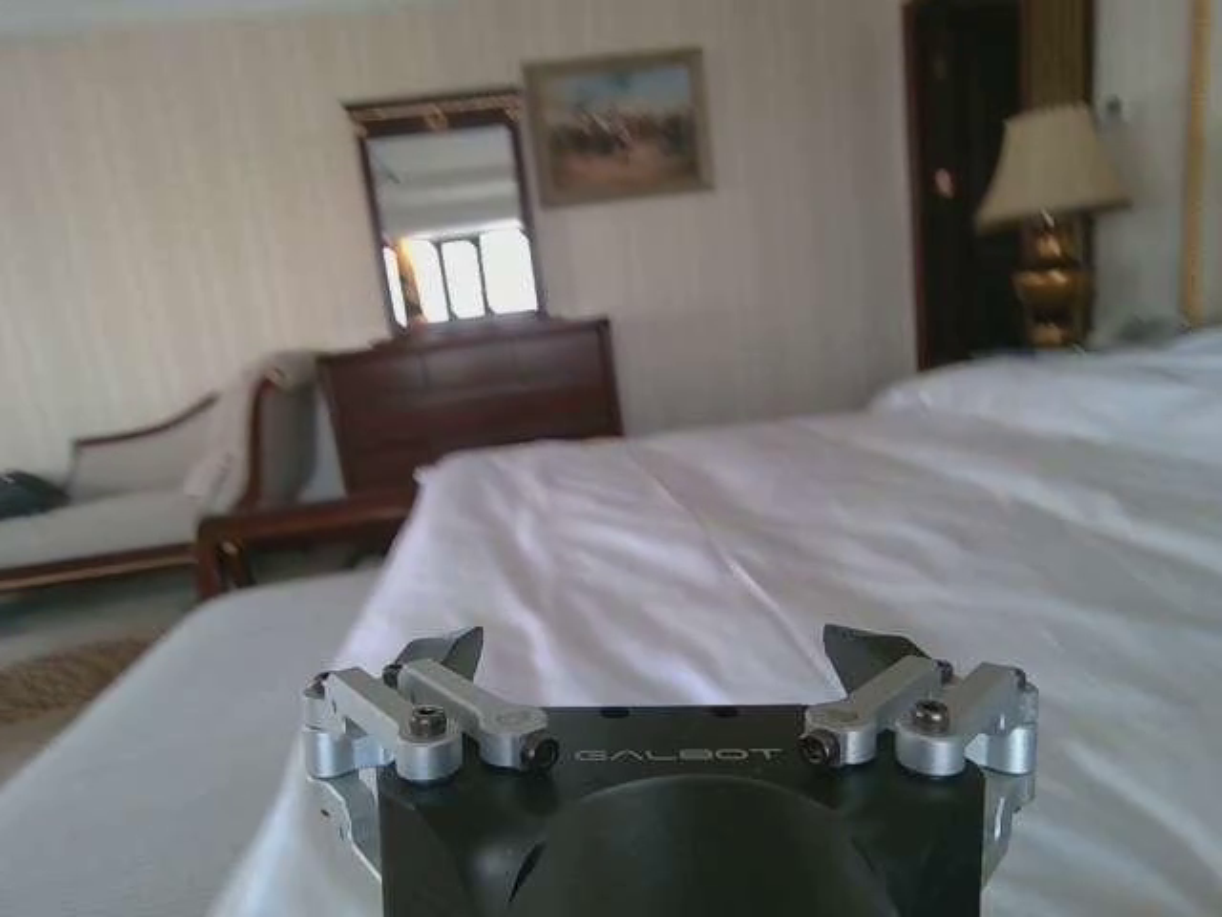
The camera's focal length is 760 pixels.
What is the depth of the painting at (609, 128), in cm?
347.9
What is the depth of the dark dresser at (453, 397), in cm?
305.9
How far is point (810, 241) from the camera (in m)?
3.60
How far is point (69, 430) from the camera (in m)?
3.30
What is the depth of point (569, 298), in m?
3.50
